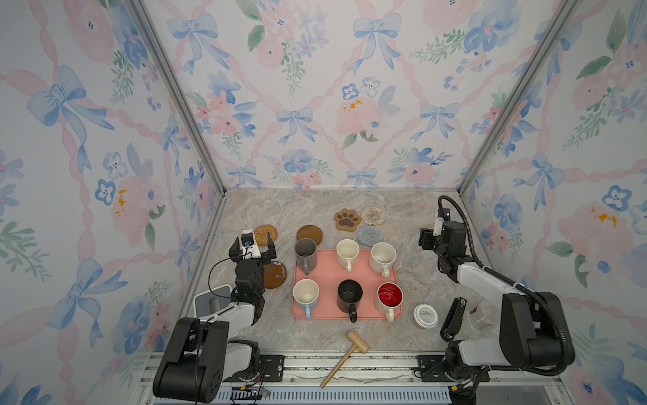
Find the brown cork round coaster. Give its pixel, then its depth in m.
(308, 232), 1.065 m
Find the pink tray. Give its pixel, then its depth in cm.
(328, 272), 94.9 cm
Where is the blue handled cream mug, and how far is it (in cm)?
(306, 293), 89.3 cm
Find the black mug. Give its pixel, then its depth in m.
(350, 292), 0.888 m
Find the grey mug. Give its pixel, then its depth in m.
(306, 248), 0.895 m
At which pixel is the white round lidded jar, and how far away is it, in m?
(426, 316), 0.792 m
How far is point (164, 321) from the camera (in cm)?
84.4
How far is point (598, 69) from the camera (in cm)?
63.5
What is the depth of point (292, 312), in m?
0.850
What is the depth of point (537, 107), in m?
0.827
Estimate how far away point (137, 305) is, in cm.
71.2
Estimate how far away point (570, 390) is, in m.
0.720
